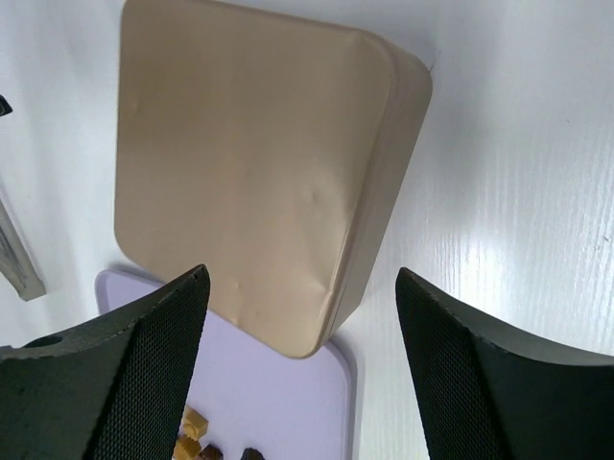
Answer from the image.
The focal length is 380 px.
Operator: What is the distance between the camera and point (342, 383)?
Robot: That's 0.291 metres.
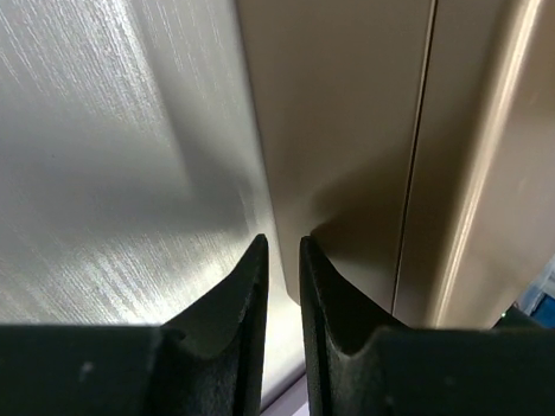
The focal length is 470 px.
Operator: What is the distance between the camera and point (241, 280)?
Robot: That's 0.104 metres.
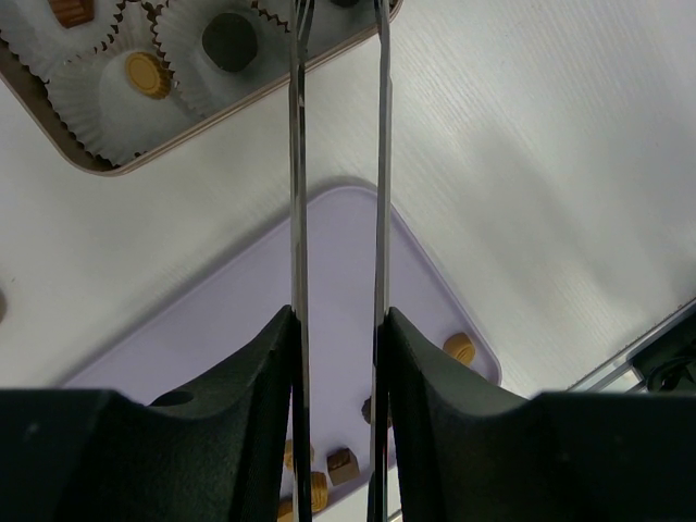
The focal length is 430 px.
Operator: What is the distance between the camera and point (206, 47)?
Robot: That's 0.229 metres.
